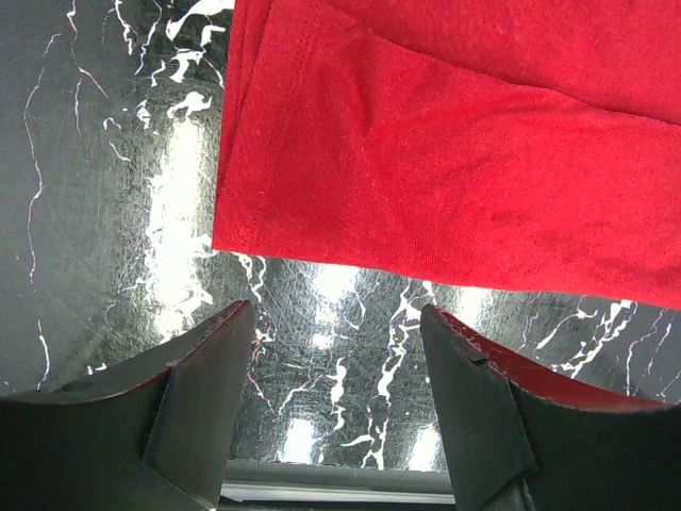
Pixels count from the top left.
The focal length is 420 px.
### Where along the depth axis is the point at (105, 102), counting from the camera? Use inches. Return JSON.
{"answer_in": 8.2}

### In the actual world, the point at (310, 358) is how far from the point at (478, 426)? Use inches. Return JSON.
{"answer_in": 7.5}

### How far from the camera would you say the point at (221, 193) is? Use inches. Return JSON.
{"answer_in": 8.8}

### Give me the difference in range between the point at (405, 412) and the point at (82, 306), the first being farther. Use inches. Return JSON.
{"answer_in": 2.4}

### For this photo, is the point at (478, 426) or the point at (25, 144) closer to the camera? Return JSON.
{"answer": "point at (478, 426)"}

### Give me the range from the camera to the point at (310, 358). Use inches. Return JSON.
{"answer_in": 10.7}

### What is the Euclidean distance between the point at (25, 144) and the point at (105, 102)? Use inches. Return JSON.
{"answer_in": 1.8}

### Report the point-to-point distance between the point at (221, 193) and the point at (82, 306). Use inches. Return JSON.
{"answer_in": 4.2}

